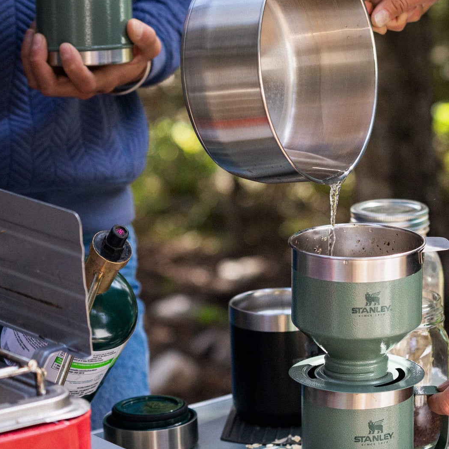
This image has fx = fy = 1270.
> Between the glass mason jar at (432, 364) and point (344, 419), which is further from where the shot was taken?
The glass mason jar at (432, 364)
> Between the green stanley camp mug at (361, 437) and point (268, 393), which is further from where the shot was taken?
Point (268, 393)
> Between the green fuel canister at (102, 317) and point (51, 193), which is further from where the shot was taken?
Point (51, 193)
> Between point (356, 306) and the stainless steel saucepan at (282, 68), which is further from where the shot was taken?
The stainless steel saucepan at (282, 68)
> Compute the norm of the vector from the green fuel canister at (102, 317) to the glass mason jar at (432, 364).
30.1 cm
